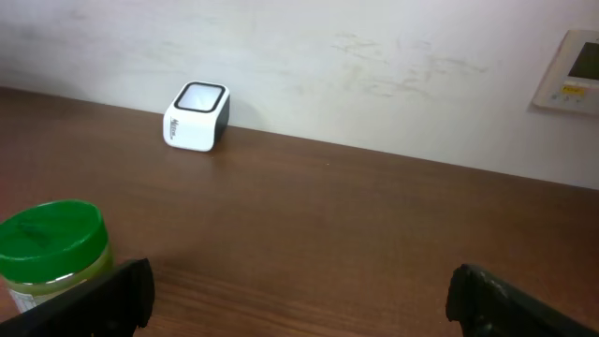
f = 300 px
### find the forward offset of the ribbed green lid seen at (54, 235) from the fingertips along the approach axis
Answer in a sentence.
The forward distance from the fingertips along the approach axis to the ribbed green lid seen at (54, 235) is 0.104 m.

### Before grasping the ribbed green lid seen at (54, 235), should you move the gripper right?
No

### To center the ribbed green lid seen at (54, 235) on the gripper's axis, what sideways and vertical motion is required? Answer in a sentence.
The sideways and vertical offset from the gripper's axis to the ribbed green lid seen at (54, 235) is 0.175 m left and 0.063 m down.

